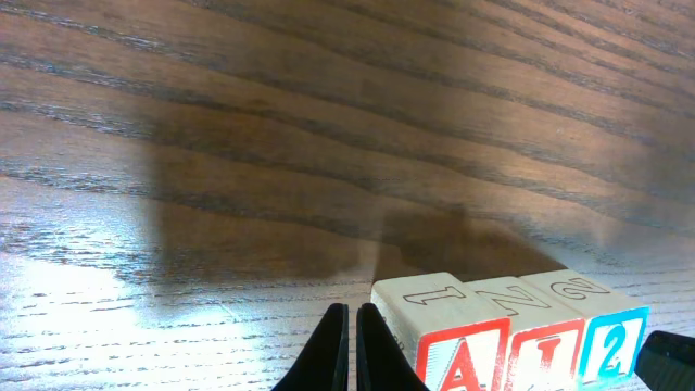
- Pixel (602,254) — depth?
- 15.1 centimetres.
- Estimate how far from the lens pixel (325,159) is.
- 10.0 centimetres.
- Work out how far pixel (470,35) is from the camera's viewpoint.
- 10.6 centimetres.
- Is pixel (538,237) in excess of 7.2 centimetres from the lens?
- Yes.
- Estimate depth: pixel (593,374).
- 11.5 centimetres.
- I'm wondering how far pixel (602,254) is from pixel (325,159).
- 13.2 centimetres.
